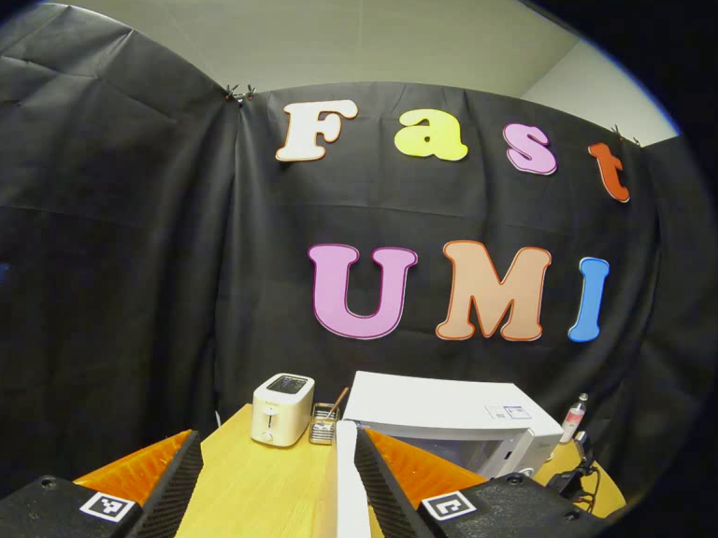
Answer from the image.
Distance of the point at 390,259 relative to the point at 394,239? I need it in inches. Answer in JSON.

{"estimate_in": 2.6}

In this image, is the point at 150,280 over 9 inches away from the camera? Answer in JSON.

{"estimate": true}

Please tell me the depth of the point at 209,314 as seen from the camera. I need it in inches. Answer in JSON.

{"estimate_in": 32.4}

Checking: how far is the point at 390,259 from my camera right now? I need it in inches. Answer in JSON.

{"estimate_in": 33.3}

